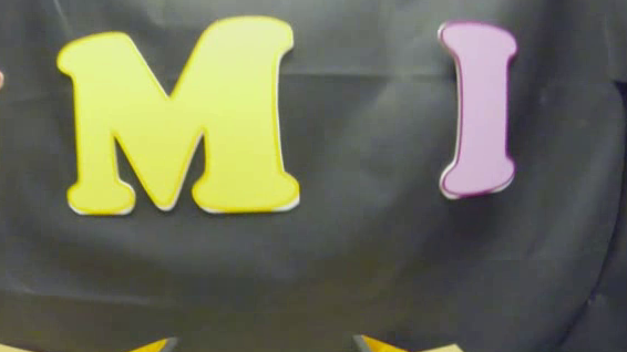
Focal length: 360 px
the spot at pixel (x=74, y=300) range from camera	0.451 metres.
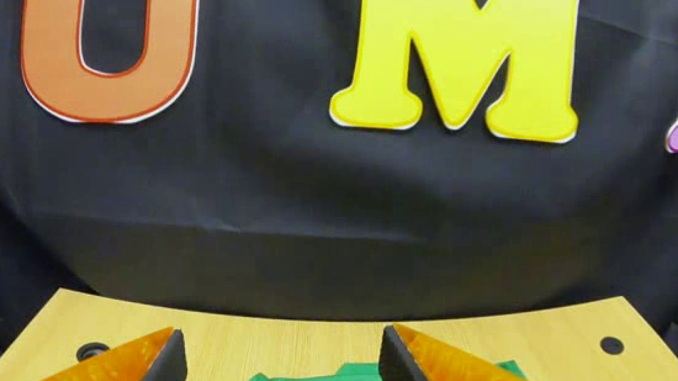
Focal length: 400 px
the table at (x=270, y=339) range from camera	0.534 metres.
